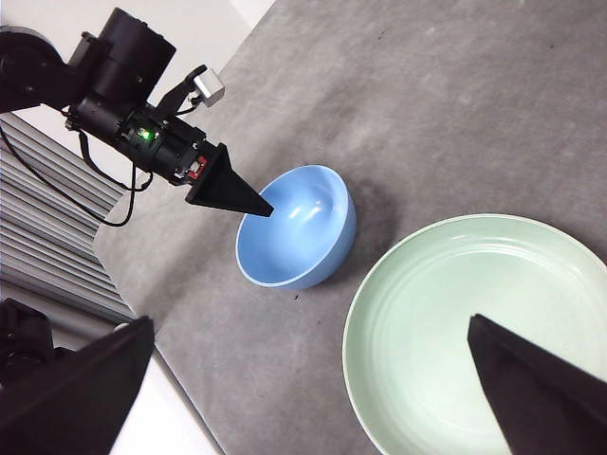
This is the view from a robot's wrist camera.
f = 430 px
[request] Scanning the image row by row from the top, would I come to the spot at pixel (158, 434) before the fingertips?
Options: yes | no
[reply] no
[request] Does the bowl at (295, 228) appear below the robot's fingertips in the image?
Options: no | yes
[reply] no
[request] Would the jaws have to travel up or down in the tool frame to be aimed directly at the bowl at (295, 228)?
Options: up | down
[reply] down
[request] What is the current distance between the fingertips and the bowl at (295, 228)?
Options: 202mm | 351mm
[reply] 351mm
